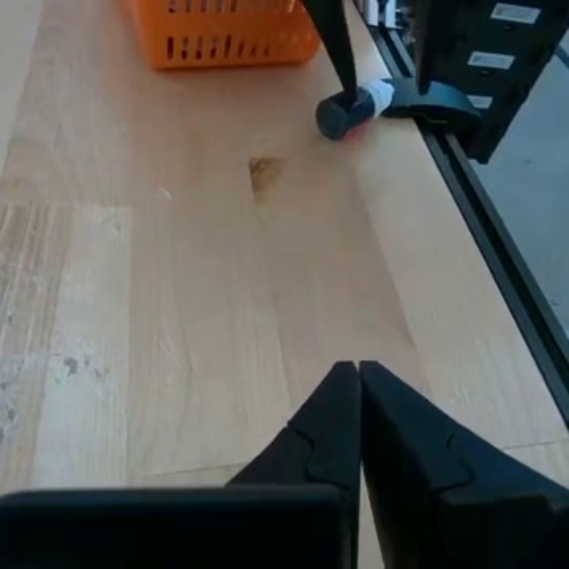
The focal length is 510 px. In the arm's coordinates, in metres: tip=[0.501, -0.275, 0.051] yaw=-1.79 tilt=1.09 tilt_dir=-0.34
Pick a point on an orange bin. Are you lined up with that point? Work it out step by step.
Orange bin: pixel (218, 32)
Where the gripper would land if lowered straight down: (305, 468)
Offset right in the image ≈ -0.050 m
Offset up in the image ≈ 0.195 m
Image right, in the arm's axes = (cos(yaw), sin(yaw)) = (cos(-1.79), sin(-1.79)) = (-0.217, -0.976)
Image up, in the arm's axes = (-sin(yaw), cos(yaw)) = (0.976, -0.217)
Move = offset right · image right + offset up · image up = -0.050 · (-0.217, -0.976) + 0.195 · (0.976, -0.217) = (0.201, 0.006) m
Goal = tip + move = (0.501, -0.275) + (0.201, 0.006) = (0.702, -0.269) m
Distance to move = √(0.201² + 0.006²) = 0.201 m
Lined up (within 0.02 m)? 0.201 ≥ 0.02, so no
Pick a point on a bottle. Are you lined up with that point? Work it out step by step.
Bottle: pixel (348, 109)
Where the gripper would land if lowered straight down: (305, 468)
Offset right in the image ≈ 0.015 m
Offset up in the image ≈ 0.160 m
Image right, in the arm's axes = (cos(yaw), sin(yaw)) = (cos(-1.79), sin(-1.79)) = (-0.217, -0.976)
Image up, in the arm's axes = (-sin(yaw), cos(yaw)) = (0.976, -0.217)
Move = offset right · image right + offset up · image up = 0.015 · (-0.217, -0.976) + 0.160 · (0.976, -0.217) = (0.153, -0.049) m
Goal = tip + move = (0.501, -0.275) + (0.153, -0.049) = (0.654, -0.324) m
Distance to move = √(0.153² + (-0.049)²) = 0.161 m
Lined up (within 0.02 m)? 0.161 ≥ 0.02, so no
